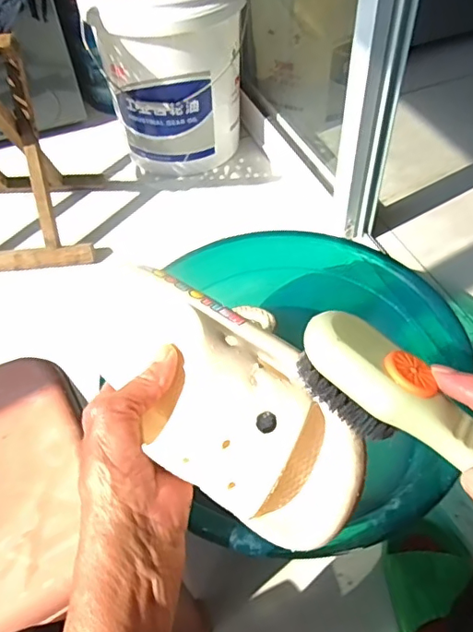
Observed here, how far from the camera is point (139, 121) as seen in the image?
1.12 metres

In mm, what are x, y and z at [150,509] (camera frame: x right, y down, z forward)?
(-43, 98, 271)

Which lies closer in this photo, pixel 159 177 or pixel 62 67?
pixel 159 177

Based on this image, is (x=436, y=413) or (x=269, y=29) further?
(x=269, y=29)

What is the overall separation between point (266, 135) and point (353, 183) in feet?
1.17

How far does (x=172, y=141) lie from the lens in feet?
3.66

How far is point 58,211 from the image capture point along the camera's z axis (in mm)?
1127

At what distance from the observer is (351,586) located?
65.5 centimetres

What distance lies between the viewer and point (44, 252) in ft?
3.33

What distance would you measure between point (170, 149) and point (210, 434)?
0.96 m

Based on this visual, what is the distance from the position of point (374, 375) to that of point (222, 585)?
511 mm

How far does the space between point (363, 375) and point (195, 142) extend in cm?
97.4

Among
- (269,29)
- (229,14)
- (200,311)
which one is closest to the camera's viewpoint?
(200,311)

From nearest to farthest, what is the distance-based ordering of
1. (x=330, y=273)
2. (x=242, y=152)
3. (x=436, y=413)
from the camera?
1. (x=436, y=413)
2. (x=330, y=273)
3. (x=242, y=152)

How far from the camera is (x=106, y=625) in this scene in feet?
0.78

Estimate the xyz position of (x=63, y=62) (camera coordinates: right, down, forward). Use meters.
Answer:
(-0.425, -0.622, 1.311)

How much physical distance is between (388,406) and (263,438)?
0.209 ft

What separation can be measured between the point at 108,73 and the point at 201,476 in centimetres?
99.3

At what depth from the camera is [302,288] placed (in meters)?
0.84

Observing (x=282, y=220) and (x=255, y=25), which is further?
(x=255, y=25)

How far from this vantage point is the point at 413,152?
119.9cm

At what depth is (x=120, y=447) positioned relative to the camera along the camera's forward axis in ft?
0.91

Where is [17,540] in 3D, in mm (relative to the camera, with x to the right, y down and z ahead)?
(-170, 174, 419)
